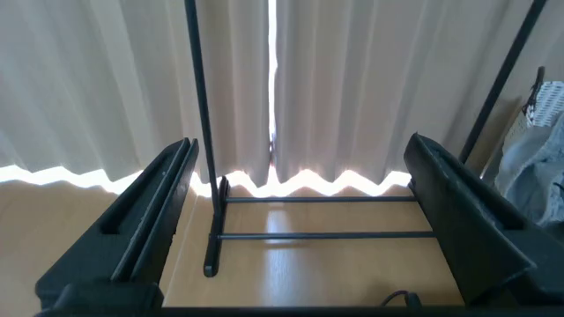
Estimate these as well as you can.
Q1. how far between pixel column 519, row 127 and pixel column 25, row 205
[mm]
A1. 1597 mm

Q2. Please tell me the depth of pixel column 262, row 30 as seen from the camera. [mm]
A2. 807 mm

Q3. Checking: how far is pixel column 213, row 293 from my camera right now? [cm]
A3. 80.2 cm

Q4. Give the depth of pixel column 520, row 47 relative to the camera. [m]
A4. 0.667 m

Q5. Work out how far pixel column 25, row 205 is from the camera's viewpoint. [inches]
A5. 41.6 in

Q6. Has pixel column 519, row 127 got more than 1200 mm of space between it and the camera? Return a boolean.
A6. false

